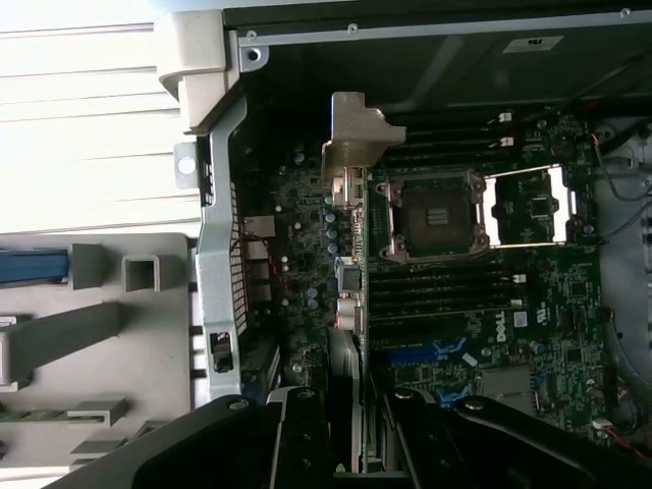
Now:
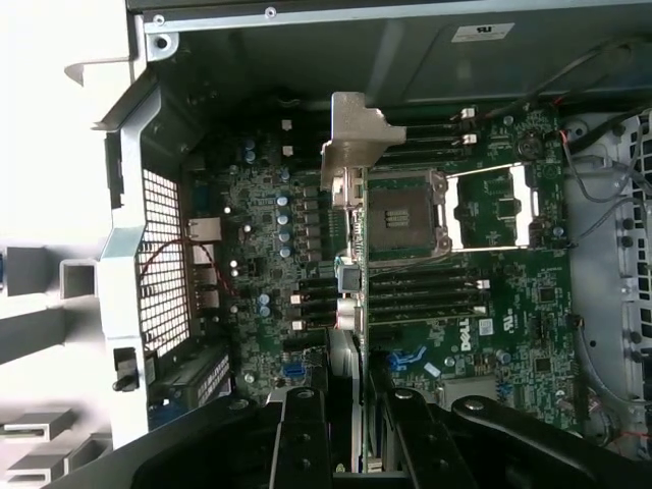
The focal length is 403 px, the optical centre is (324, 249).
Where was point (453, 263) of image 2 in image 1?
[490, 259]
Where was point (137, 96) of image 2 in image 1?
[226, 103]
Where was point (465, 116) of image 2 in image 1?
[502, 120]
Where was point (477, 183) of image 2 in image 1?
[512, 183]
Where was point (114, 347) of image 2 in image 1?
[210, 332]
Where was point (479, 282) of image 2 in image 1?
[515, 277]
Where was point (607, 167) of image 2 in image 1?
[634, 168]
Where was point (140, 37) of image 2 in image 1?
[234, 50]
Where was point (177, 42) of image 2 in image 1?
[268, 54]
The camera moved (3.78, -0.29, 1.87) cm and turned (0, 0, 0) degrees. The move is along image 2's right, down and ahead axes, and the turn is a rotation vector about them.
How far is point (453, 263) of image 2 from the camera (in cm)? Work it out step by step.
Match in image 1: (490, 259)
Lens distortion: small
Corrected for the turn = (490, 259) rotated by (0, 0, 0) degrees = (490, 259)
Disparity in x = 490 - 453 = 37 px
Pixels from centre = 490 - 324 = 166 px
Depth = (focal length * move right - pixels from centre * move ahead) / disparity = (403 * 3.78 - 166 * 1.87) / 37 = (1523.34 - 310.42) / 37 = 1212.92 / 37 = 32.8 cm
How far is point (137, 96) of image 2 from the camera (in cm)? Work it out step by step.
Match in image 1: (226, 103)
Lens distortion: small
Corrected for the turn = (226, 103) rotated by (0, 0, 0) degrees = (226, 103)
Disparity in x = 226 - 137 = 89 px
Pixels from centre = 226 - 324 = -98 px
Depth = (focal length * move right - pixels from centre * move ahead) / disparity = (403 * 3.78 - (-98) * 1.87) / 89 = (1523.34 - (-183.26)) / 89 = 1706.6 / 89 = 19.2 cm
